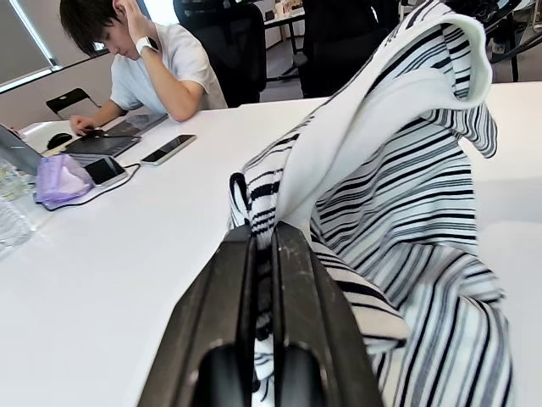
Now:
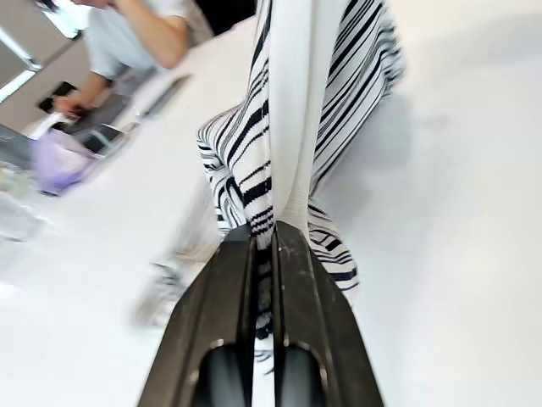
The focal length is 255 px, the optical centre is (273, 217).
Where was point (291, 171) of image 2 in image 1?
moved
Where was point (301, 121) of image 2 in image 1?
moved
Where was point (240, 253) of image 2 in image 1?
on the gripper
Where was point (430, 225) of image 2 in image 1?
hidden
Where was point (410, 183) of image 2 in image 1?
hidden
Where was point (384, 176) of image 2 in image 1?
hidden
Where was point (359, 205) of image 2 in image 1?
hidden
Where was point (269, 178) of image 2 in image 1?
moved
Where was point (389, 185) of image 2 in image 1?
hidden
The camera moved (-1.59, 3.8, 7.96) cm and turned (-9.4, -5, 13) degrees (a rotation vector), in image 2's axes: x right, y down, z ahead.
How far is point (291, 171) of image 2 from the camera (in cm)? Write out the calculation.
In image 1: it moved, so can't triangulate
Depth by eye ≈ 9.2 cm
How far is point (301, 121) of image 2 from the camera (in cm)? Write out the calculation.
In image 1: it moved, so can't triangulate
Depth by eye ≈ 9.1 cm
